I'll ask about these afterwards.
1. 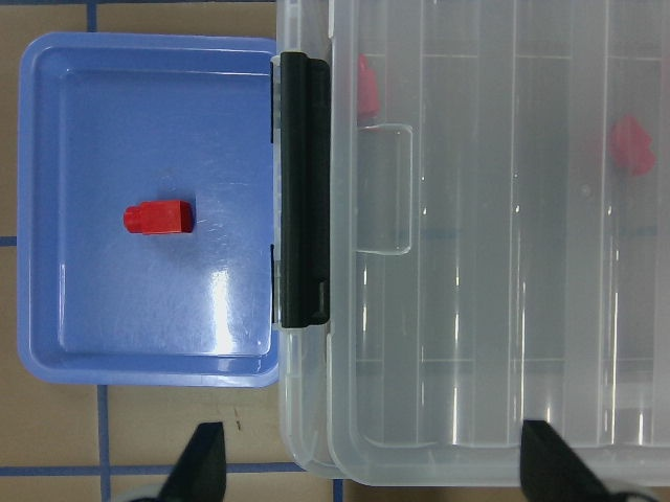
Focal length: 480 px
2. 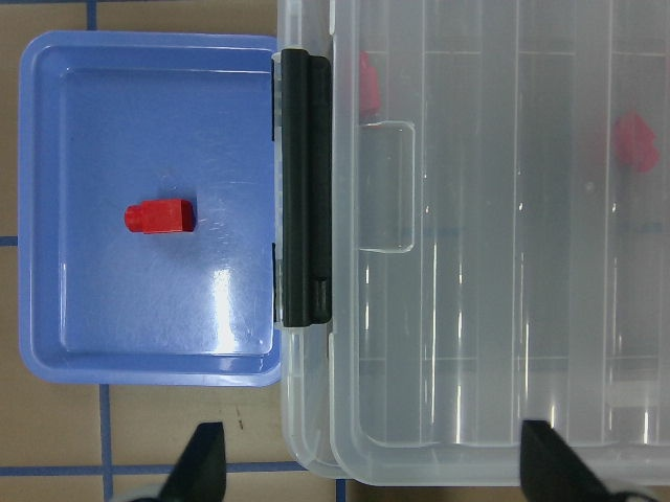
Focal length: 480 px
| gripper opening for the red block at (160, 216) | 3.3 centimetres. |
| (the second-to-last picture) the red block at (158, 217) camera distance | 45.8 centimetres. |
